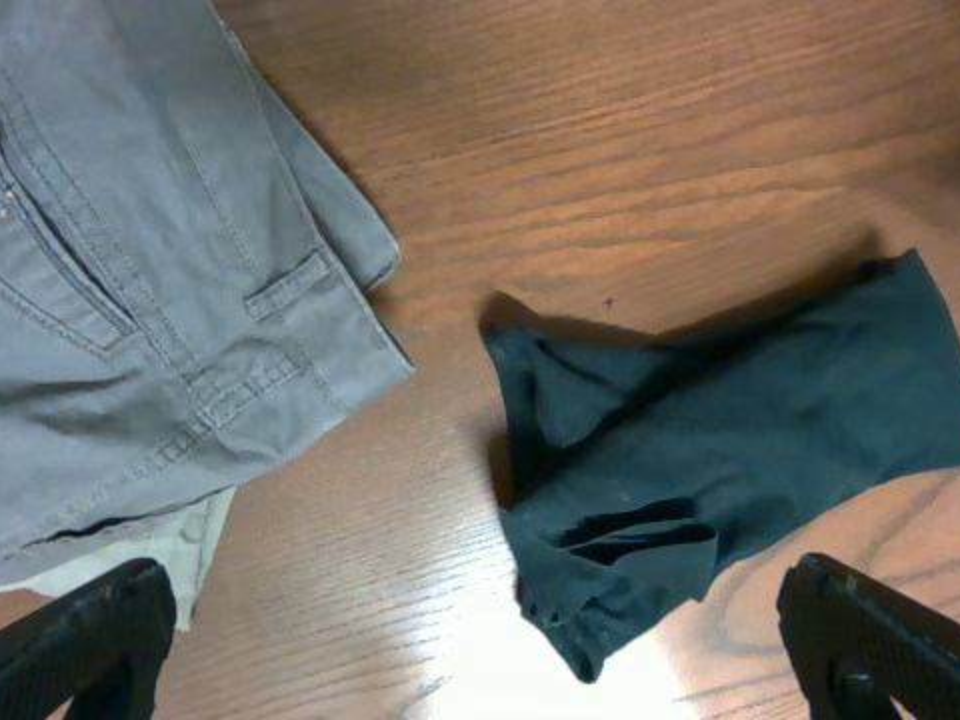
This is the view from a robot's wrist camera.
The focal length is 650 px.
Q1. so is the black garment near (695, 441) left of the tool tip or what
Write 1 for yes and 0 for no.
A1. 0

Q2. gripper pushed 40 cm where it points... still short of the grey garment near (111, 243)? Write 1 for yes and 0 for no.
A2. 0

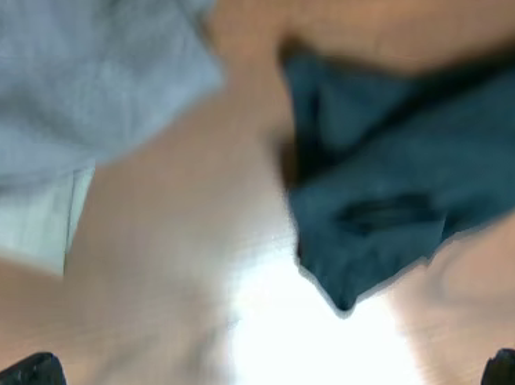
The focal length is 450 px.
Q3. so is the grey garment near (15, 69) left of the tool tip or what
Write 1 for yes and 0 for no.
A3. 1

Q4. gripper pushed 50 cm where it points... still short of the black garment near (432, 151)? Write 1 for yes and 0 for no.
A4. 0

